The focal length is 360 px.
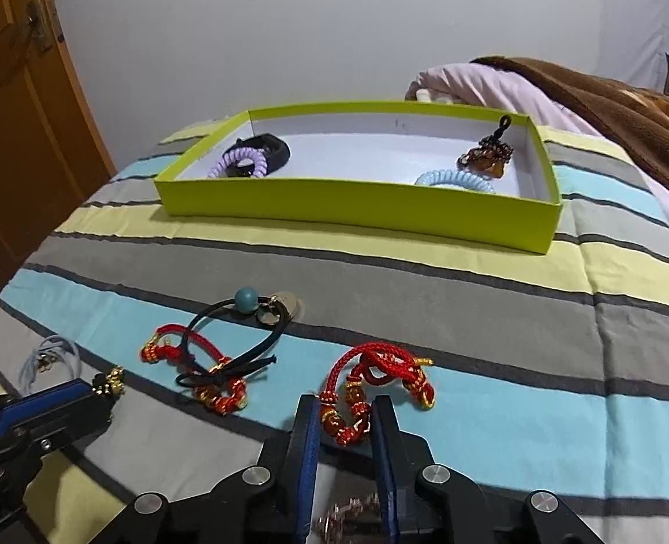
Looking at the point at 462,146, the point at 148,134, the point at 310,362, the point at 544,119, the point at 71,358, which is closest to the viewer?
the point at 310,362

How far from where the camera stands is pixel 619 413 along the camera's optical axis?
0.102 metres

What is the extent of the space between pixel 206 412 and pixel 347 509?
7.3cm

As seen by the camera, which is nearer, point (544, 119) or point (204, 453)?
point (204, 453)

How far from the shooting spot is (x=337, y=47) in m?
1.062

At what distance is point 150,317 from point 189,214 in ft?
0.331

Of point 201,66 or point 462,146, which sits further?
point 201,66

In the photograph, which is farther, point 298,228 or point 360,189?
point 298,228

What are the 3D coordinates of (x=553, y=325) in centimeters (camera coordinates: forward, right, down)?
(14.0, 10.1, 2.2)

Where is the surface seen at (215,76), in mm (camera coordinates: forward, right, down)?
(1055, -409, -691)

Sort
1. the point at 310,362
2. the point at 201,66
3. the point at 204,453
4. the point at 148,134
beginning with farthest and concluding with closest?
the point at 148,134 → the point at 201,66 → the point at 310,362 → the point at 204,453

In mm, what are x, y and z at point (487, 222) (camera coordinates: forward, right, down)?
(177, 81, -28)

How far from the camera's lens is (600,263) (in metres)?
0.161

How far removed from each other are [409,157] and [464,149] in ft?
0.166

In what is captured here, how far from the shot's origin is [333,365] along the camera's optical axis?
0.145 meters

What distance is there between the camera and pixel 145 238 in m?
0.249

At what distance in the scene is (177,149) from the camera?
1.309 feet

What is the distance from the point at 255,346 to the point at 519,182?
0.701ft

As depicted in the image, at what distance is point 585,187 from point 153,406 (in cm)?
31.3

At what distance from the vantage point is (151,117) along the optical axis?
1.093m

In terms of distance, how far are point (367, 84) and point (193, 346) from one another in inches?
49.46

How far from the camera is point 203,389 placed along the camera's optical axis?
0.456 feet

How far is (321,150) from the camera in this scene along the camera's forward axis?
0.302m
